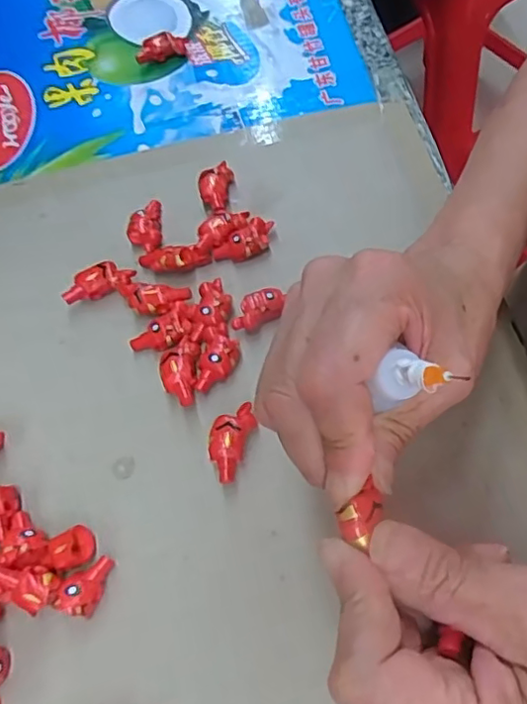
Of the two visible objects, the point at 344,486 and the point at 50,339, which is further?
the point at 50,339

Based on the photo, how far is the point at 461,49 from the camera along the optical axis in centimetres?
99.1

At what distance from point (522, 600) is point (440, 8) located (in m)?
1.07

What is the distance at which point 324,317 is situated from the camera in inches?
7.21

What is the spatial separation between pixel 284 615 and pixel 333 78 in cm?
34.9

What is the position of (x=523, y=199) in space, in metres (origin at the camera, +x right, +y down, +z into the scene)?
(0.131, -0.076, 0.259)

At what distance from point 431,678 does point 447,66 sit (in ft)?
3.69

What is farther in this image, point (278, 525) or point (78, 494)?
point (78, 494)

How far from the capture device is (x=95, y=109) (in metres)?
0.43

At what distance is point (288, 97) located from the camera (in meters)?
0.41

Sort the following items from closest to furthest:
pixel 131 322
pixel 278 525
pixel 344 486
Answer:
pixel 344 486 < pixel 278 525 < pixel 131 322

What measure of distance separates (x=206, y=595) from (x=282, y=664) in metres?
0.04

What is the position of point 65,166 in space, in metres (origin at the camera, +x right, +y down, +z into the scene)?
(-0.116, -0.119, 0.408)

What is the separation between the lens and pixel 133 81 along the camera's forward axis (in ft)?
1.44

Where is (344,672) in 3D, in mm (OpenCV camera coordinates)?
(24, 84, 151)

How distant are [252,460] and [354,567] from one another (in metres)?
0.12

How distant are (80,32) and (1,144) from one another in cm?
11.7

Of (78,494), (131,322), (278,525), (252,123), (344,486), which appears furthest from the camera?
(252,123)

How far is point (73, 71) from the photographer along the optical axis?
454 millimetres

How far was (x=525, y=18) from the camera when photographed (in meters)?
1.01

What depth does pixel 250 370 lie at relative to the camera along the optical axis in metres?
0.32

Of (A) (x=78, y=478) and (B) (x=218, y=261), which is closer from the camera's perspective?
(A) (x=78, y=478)

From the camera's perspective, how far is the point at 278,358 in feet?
0.64
